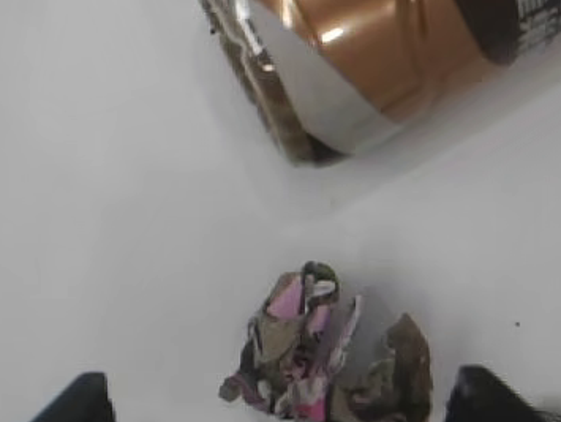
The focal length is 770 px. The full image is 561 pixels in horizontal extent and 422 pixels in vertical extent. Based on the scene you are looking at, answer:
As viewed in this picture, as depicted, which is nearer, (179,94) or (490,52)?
(490,52)

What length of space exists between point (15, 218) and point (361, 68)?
10.5 centimetres

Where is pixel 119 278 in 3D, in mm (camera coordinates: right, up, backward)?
(-41, -17, -195)

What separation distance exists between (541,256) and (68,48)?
12.9 cm

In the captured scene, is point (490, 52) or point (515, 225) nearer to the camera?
point (490, 52)

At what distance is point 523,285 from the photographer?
18.7 cm

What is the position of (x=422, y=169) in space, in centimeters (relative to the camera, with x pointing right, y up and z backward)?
(3.5, 1.0, -19.1)

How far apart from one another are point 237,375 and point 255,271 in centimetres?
2.9

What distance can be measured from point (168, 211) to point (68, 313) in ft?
0.119

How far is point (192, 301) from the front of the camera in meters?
0.193

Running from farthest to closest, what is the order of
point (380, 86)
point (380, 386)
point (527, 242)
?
point (527, 242) → point (380, 386) → point (380, 86)

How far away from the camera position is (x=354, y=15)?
136 millimetres

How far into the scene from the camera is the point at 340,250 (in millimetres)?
191

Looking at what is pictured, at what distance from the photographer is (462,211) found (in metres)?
0.189

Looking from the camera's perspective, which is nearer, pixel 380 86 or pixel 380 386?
pixel 380 86

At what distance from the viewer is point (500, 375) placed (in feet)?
0.610

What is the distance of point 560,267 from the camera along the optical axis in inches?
7.34

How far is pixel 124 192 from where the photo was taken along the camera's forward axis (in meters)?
0.196

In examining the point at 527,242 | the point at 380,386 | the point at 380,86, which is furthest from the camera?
the point at 527,242

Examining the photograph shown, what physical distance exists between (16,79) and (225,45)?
0.200ft

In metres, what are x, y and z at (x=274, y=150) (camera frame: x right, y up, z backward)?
(-0.002, 0.015, -0.194)

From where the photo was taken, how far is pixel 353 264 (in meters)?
0.190

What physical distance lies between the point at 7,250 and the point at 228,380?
68 mm
